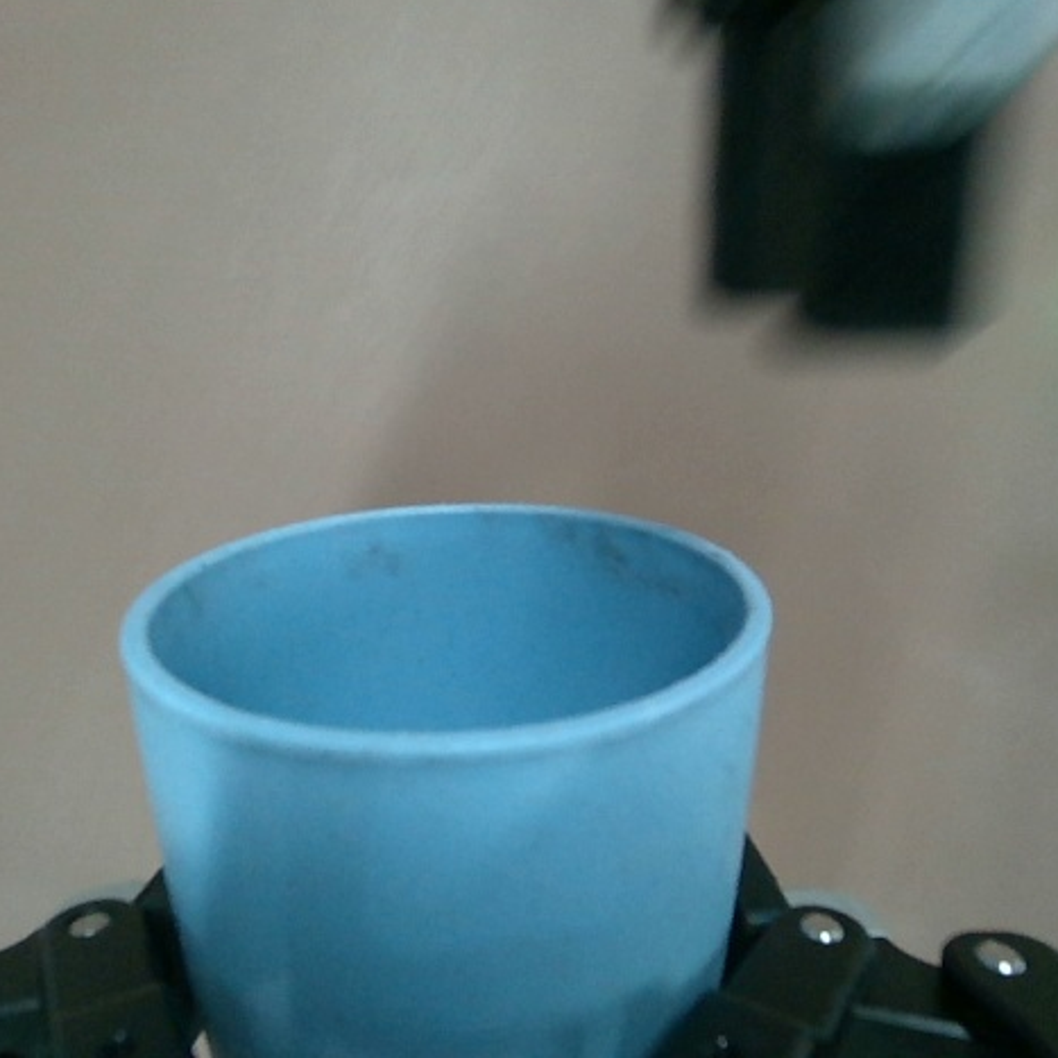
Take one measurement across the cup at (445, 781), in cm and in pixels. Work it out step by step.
True span ~ 6.6 cm
Edge pixels: (148, 781), (748, 781)
Span in the image = 748 - 148 = 600 px
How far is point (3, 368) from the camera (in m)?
0.506
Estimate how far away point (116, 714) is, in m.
0.499
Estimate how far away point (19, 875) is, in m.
0.482
